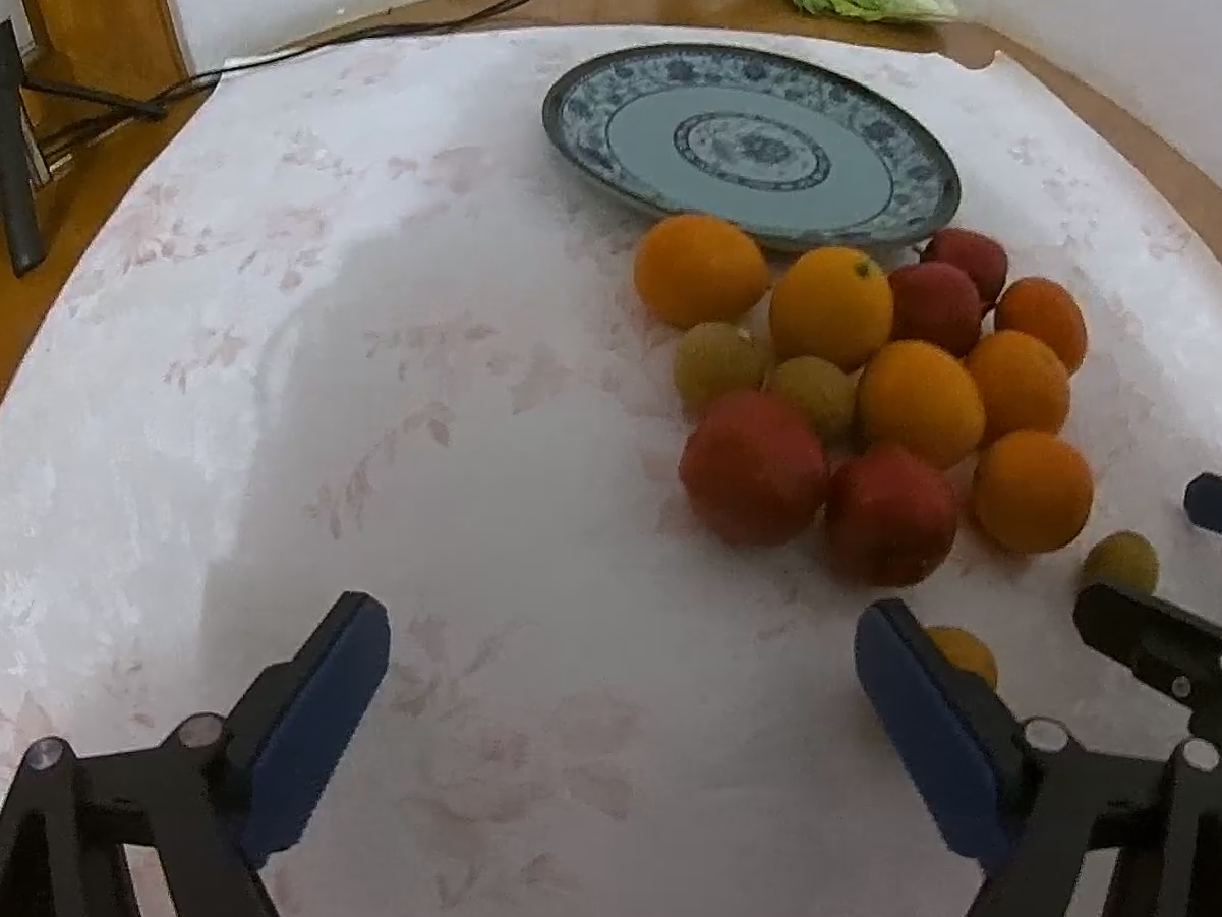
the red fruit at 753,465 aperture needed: 31 millimetres
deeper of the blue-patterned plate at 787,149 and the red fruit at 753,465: the blue-patterned plate
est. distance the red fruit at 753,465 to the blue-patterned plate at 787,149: 182 millimetres
